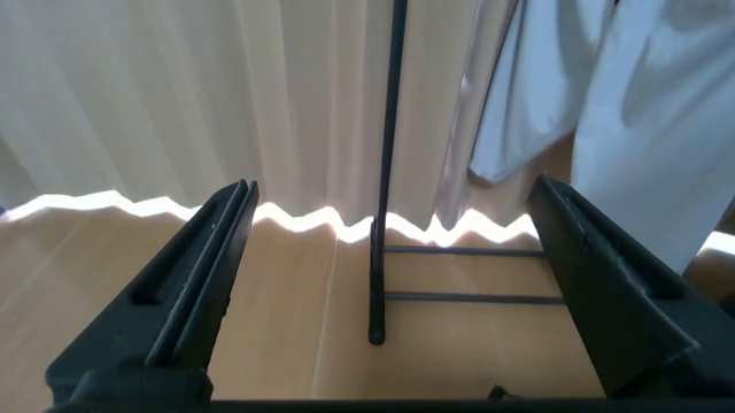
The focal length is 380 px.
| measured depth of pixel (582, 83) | 72.1 cm |
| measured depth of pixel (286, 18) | 77.6 cm |
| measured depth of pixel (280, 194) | 114.8 cm |
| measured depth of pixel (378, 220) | 91.9 cm |
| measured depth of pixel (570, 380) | 84.5 cm |
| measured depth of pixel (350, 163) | 102.8 cm |
